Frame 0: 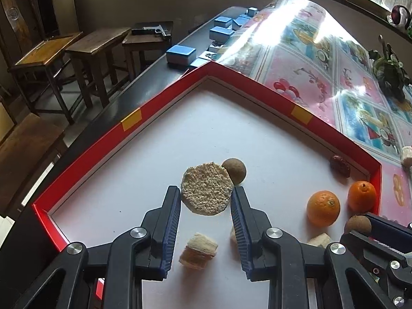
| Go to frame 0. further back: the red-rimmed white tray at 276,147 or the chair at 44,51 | the chair |
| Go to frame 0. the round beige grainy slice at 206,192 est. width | 0.028 meters |
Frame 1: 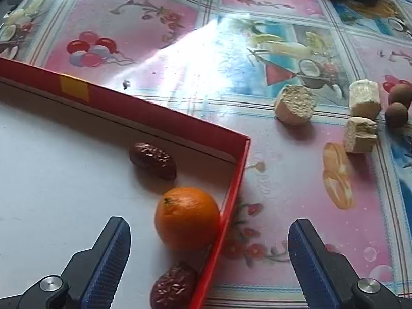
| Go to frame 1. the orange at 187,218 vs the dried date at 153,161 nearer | the orange |
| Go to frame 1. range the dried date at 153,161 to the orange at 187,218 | 0.049 meters |
